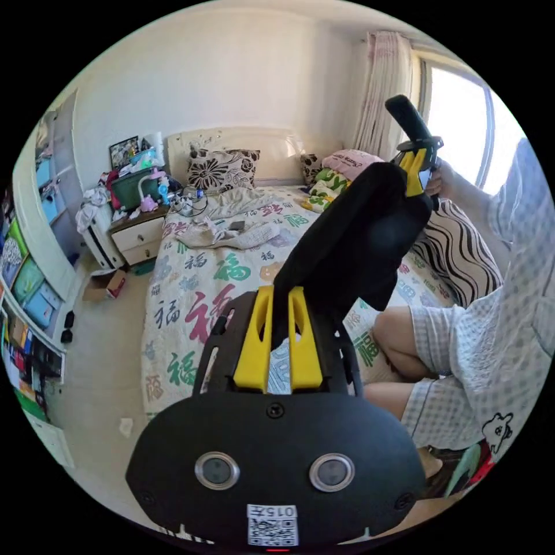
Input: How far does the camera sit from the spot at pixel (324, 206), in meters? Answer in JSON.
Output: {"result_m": 1.031}
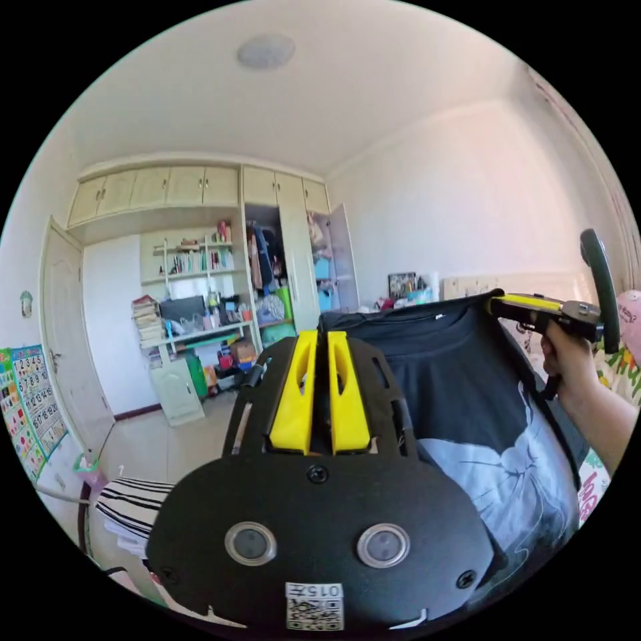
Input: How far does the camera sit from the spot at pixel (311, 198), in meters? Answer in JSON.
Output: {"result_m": 2.416}
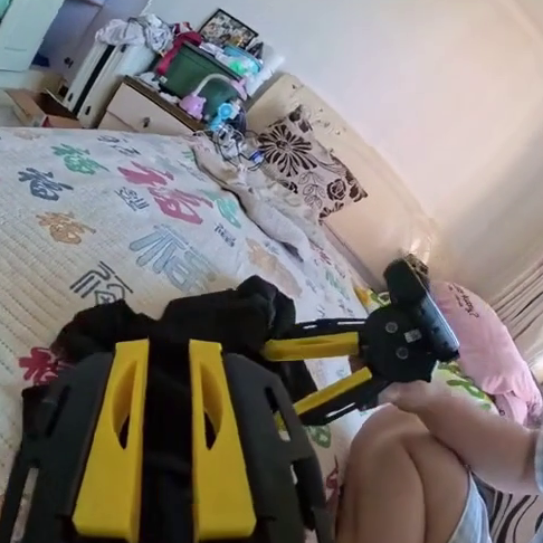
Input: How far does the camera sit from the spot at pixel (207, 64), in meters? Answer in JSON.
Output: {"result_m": 1.472}
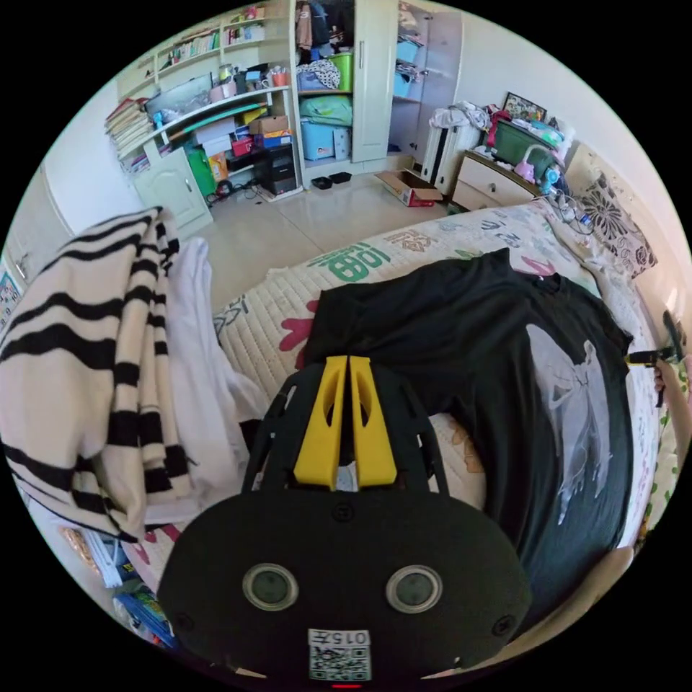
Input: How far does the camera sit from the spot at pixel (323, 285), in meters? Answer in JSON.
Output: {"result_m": 0.241}
